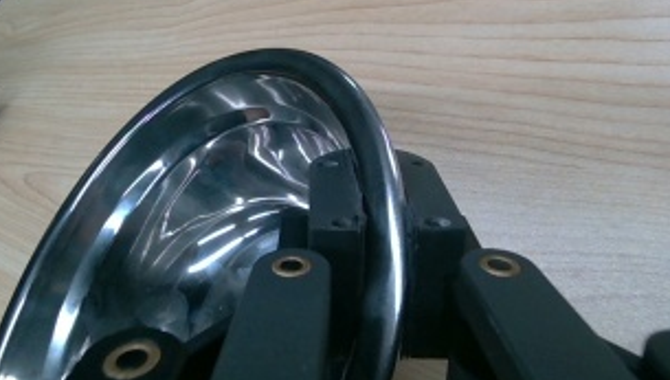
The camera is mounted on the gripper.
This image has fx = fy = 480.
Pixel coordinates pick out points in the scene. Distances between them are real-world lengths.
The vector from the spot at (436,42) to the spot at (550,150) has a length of 0.065 metres.
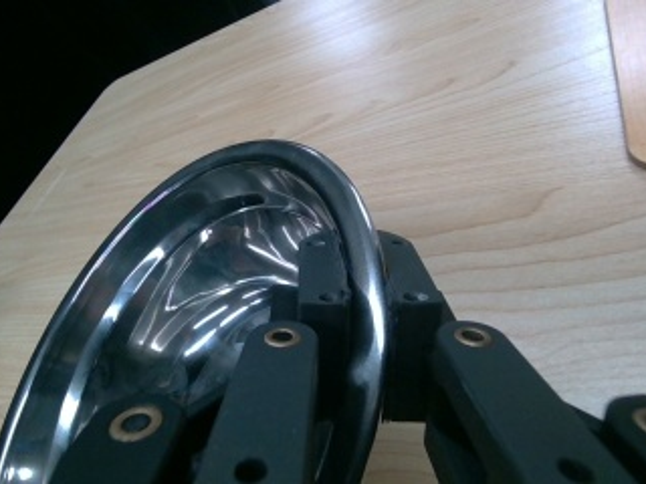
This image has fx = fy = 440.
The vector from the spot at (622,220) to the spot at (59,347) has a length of 0.208 metres.
